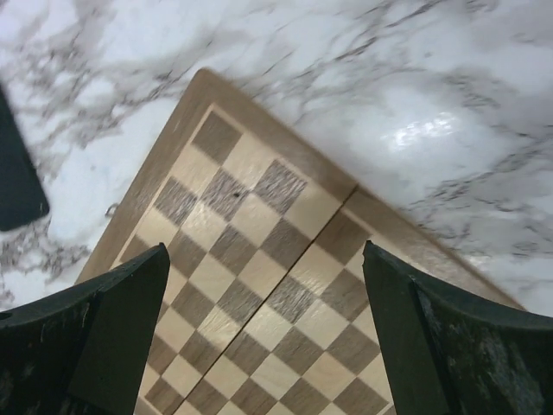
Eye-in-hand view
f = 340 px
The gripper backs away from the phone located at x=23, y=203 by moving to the right.
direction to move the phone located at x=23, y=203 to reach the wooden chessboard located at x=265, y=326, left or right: right
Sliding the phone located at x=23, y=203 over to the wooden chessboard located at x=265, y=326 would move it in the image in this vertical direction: down.
